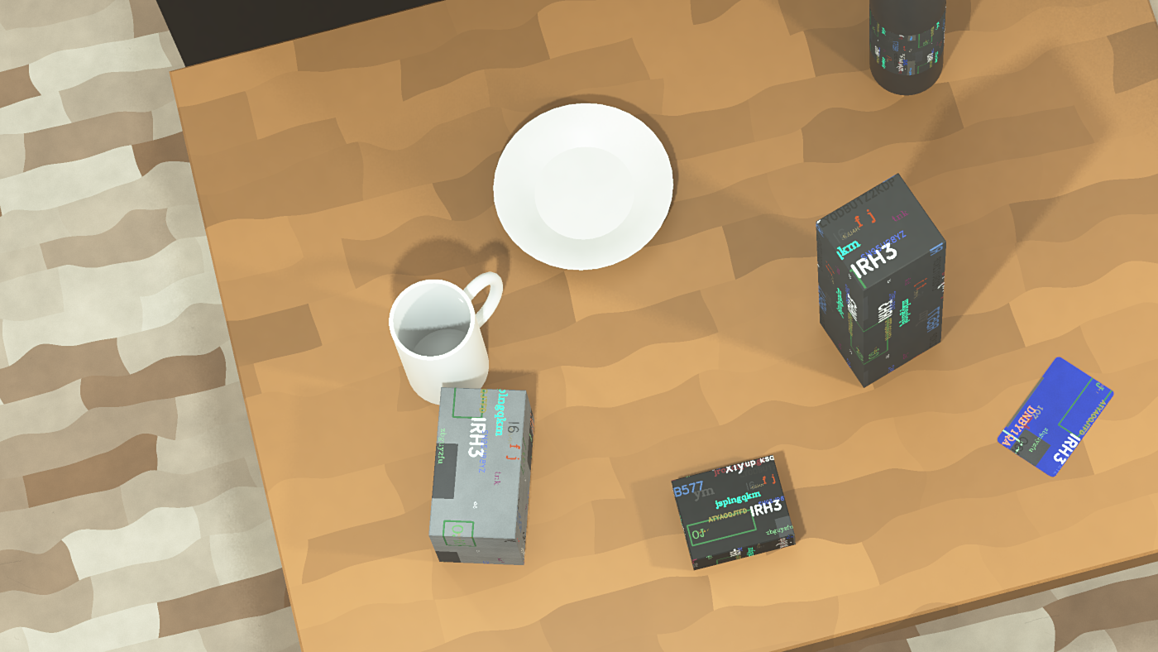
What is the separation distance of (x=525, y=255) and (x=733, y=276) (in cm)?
16.8

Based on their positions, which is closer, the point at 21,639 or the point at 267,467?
the point at 267,467

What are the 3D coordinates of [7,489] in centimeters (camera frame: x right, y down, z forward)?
(-57.9, 16.5, 353.9)

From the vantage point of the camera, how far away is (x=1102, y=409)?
2730 millimetres

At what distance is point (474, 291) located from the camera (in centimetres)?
270.7

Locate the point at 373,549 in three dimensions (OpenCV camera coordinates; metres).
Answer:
(-0.161, 0.175, 2.737)

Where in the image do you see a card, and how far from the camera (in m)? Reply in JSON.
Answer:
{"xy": [1055, 416], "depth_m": 2.730}

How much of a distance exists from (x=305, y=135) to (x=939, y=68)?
51.9 cm

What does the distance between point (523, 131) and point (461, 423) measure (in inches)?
10.84

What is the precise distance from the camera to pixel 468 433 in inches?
105.78

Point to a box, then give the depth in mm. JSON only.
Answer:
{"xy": [733, 512], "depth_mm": 2697}

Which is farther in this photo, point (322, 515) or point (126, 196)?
point (126, 196)

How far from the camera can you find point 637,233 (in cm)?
279.7

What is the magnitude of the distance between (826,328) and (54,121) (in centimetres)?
120.4

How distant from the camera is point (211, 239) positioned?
2.839 m

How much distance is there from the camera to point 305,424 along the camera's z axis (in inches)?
109.37

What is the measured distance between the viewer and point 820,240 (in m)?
2.591

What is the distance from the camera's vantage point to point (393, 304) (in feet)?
8.833
